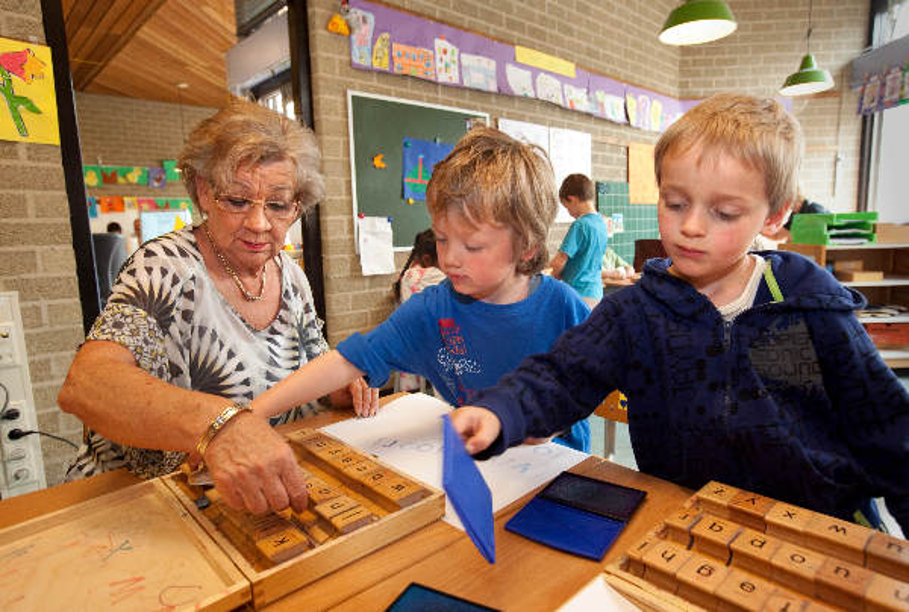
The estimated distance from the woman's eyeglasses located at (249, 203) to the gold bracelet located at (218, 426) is 419 mm.
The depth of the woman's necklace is 982 mm.
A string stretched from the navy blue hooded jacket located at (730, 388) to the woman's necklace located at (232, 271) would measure 733 mm.
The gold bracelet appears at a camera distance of 614 mm.
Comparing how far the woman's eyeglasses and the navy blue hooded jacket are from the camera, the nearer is the navy blue hooded jacket.
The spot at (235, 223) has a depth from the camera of 930 mm.
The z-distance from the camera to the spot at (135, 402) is 676 mm.
